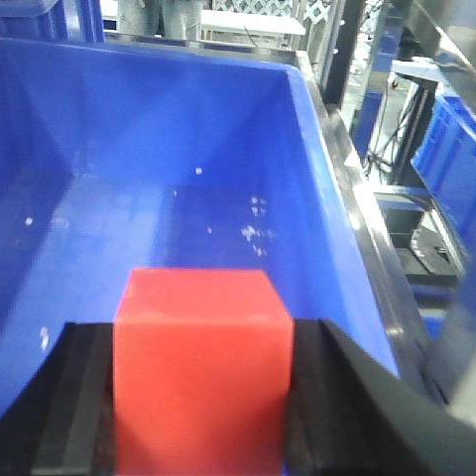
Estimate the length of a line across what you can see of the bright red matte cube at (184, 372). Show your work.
Actual size ≈ 3.4 cm
Edge pixels: (113, 372), (291, 372)
Apparent size = 291 − 113 = 178 px
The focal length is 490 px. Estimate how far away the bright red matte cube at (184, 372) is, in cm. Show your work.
Distance = focal length × actual size ÷ apparent size = 490 × 3.4 ÷ 178 = 9.4 cm
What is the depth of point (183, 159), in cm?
61.9
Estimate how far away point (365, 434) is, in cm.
7.7
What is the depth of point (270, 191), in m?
0.58
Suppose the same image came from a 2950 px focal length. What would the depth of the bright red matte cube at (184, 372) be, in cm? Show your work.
Distance = focal length × actual size ÷ apparent size = 2950 × 3.4 ÷ 178 = 56.3 cm
